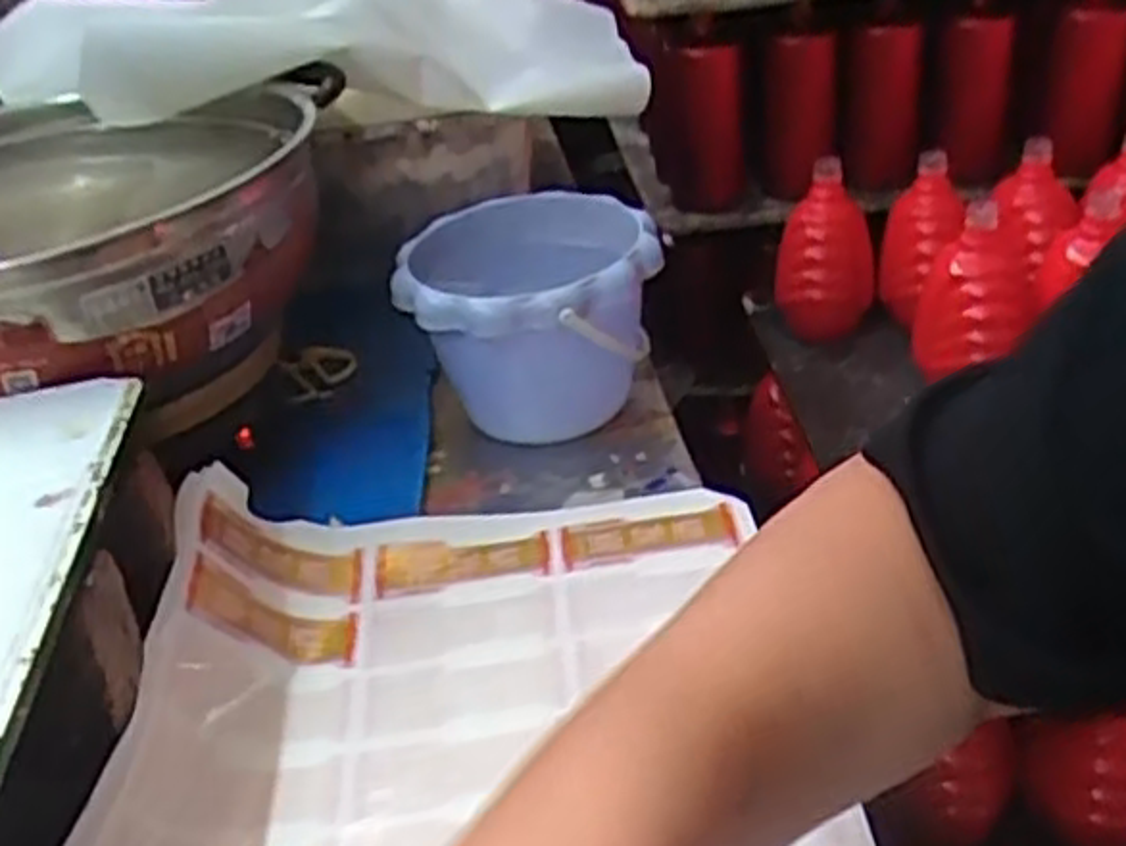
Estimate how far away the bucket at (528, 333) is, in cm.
72.2
